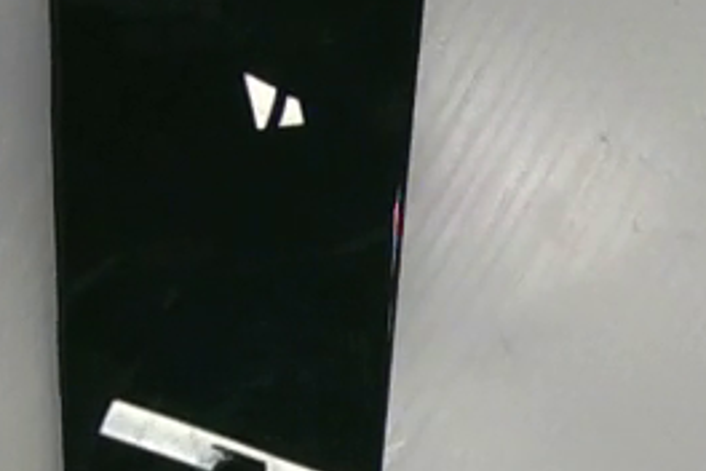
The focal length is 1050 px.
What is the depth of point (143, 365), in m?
0.222
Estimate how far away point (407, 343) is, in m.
0.245
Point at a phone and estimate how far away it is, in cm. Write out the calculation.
Pixel: (236, 41)
Opposite edges: (57, 234), (399, 234)
Span in the image = 399 - 57 = 342 px
True span ≈ 7.0 cm
Distance from the camera = focal length * true span / span in the image = 1050 * 7.0 / 342 = 21.5 cm
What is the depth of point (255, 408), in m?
0.233
